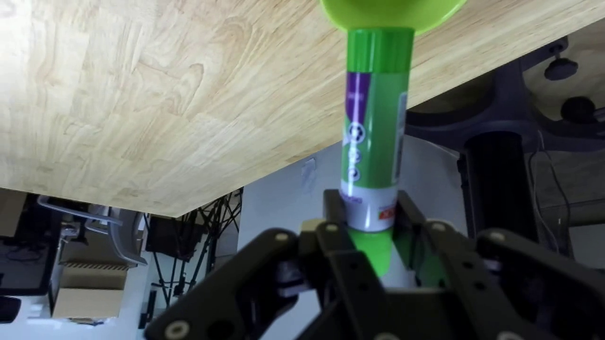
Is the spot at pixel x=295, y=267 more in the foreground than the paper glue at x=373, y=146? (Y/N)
Y
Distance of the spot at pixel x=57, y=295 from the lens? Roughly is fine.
308 cm
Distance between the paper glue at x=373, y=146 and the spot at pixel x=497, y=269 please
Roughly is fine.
6 cm
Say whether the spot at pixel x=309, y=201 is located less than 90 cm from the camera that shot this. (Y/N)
N
